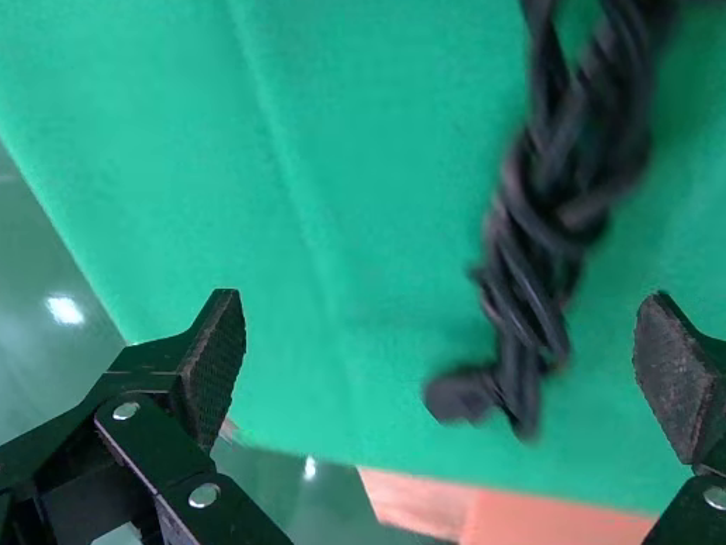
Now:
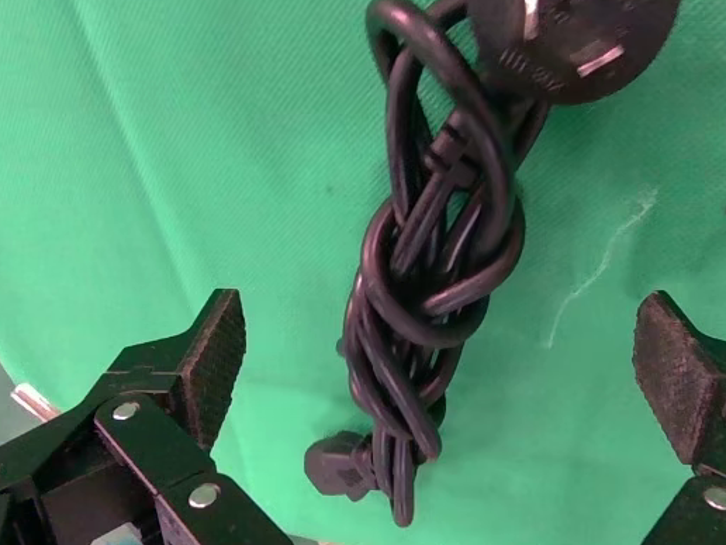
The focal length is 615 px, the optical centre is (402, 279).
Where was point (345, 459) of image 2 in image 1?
[465, 383]
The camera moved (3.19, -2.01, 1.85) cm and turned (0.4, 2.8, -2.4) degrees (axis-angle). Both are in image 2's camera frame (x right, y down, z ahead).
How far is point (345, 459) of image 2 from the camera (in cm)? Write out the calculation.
Match in image 1: (465, 383)
Lens distortion: small
Without the rotation = (465, 383) rotated by (-0.4, -2.8, 2.4) degrees = (430, 389)
Parallax in x = 430 - 345 = 85 px
Pixels from centre = 430 - 402 = 28 px
Depth = (focal length * move right - pixels from centre * move ahead) / parallax = (615 * 3.19 - 28 * 1.85) / 85 = (1961.85 - 51.8) / 85 = 1910.05 / 85 = 22.5 cm
